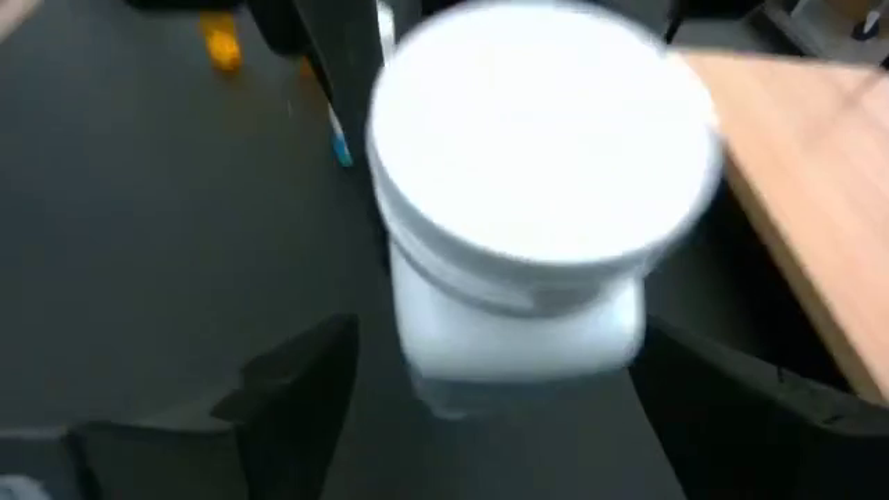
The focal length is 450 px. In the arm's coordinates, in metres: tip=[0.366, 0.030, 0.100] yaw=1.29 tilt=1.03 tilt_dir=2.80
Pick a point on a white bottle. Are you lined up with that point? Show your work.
White bottle: pixel (545, 153)
Spot straight below the gripper: (489, 328)
Offset right in the picture ≈ -0.006 m (measured parallel to the ground, though from here the point appears right of the landing spot)
Offset up in the picture ≈ -0.014 m (measured parallel to the ground, though from here the point appears above the landing spot)
Picture right, in the arm's axes = (cos(yaw), sin(yaw)) = (cos(1.29), sin(1.29)) = (0.277, 0.961)
Picture up, in the arm's axes = (-sin(yaw), cos(yaw)) = (-0.961, 0.277)
Move = offset right × picture right + offset up × picture up = -0.006 × (0.277, 0.961) + (-0.014) × (-0.961, 0.277) = (0.012, -0.010) m
Target = tip + move = (0.366, 0.030) + (0.012, -0.010) = (0.378, 0.020) m
Length of the move = √(0.012² + (-0.010)²) = 0.016 m
Lined up (within 0.02 m)? 0.016 < 0.02, so yes
